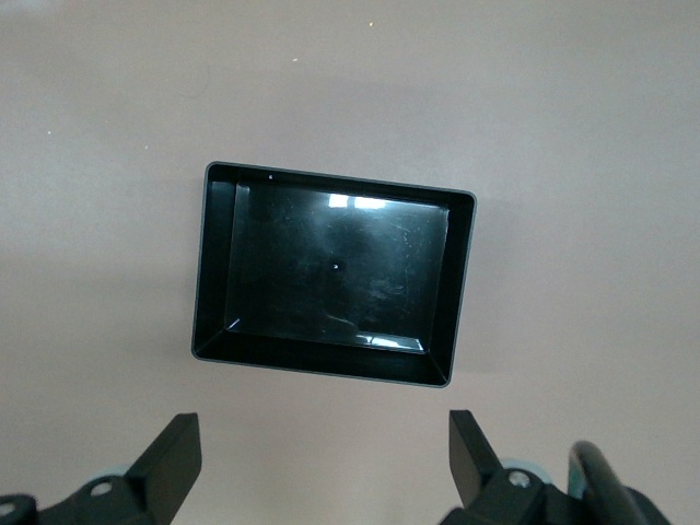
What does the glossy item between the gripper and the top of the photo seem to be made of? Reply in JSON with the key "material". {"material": "plastic"}
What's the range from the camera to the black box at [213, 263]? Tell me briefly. Relative to the camera, the black box at [213, 263] sits at a depth of 54.1 cm.
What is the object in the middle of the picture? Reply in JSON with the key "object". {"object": "black rectangular tray"}
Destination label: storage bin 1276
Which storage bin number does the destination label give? Bin 1276
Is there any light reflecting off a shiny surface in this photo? Yes, there are bright reflections on a shiny surface.
